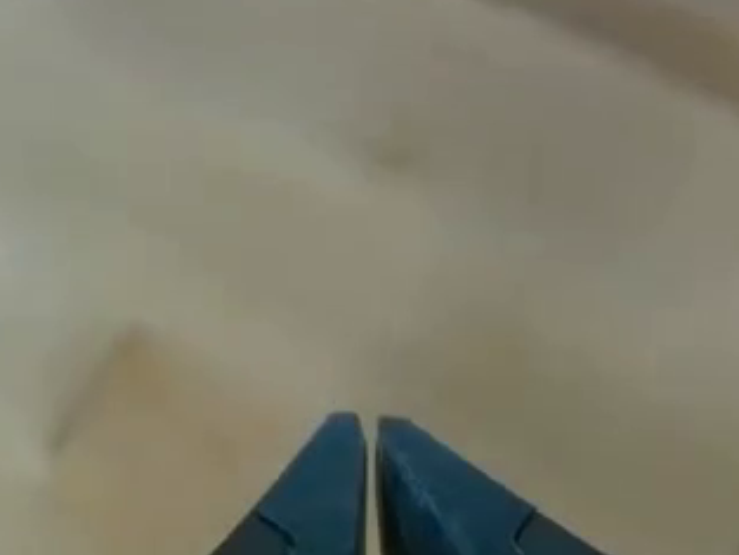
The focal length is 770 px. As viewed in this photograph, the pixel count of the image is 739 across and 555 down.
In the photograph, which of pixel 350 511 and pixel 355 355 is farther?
pixel 355 355

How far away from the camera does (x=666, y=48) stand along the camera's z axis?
0.474 feet

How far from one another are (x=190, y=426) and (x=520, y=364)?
66mm

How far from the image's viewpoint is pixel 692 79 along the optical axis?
14.4cm

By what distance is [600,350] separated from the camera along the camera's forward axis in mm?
143

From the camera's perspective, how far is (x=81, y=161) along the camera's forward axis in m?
0.160

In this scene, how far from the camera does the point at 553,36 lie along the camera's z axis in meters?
0.147

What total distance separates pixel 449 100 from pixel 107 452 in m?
0.099

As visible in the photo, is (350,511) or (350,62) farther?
(350,62)

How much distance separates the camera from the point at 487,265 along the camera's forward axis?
0.481 feet

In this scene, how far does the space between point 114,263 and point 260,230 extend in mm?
32

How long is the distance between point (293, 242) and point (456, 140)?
0.037 m

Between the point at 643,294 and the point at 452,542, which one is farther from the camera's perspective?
the point at 643,294

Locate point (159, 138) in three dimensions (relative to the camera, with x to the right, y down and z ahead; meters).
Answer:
(-0.043, -0.029, 0.157)

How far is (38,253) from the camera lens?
16.0cm

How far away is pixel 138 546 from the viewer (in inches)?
6.02

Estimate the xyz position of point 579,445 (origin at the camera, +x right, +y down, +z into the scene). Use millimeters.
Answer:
(38, 31, 142)

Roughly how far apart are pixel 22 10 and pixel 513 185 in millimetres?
111

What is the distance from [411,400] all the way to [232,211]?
0.052 metres

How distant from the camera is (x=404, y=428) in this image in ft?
0.326

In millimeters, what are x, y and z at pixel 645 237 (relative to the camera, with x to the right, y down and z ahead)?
(49, -7, 143)
